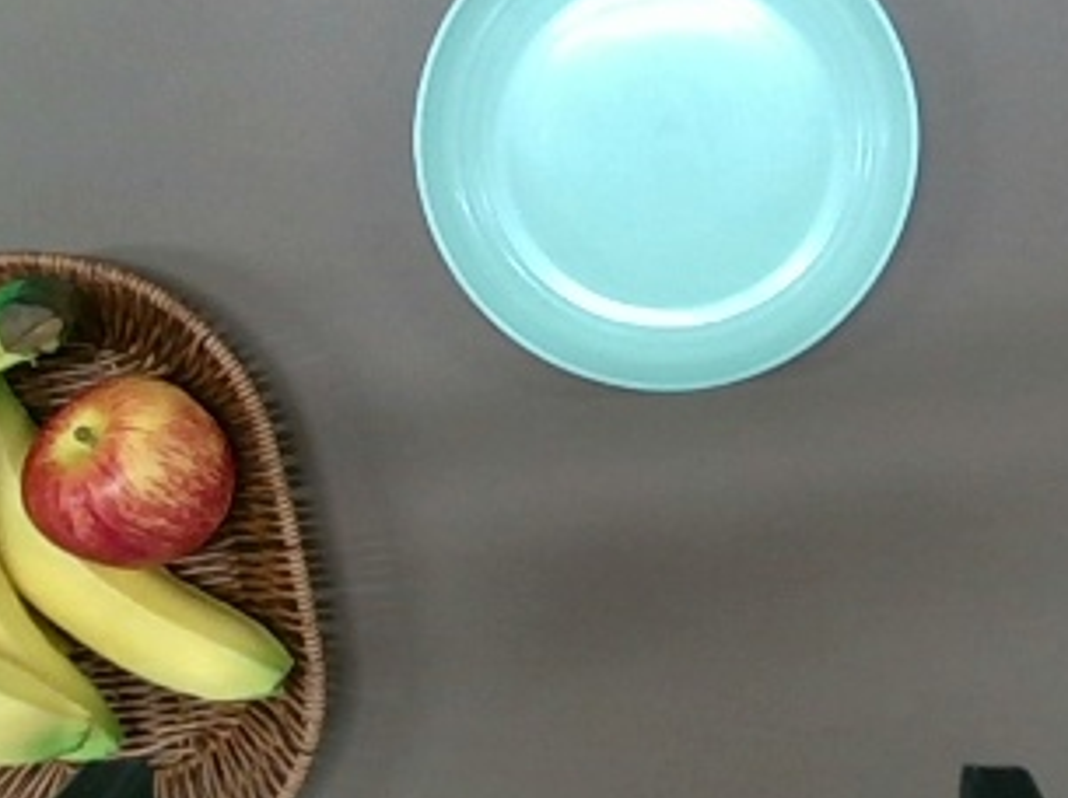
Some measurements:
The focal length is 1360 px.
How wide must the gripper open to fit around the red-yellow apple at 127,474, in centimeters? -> About 7.7 cm
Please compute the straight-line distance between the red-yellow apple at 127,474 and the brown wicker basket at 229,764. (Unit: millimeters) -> About 151 mm
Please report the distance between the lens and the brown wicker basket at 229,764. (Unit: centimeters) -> About 58.3 cm
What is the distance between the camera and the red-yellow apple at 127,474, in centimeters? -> About 51.7 cm
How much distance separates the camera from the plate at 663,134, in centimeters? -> About 54.8 cm
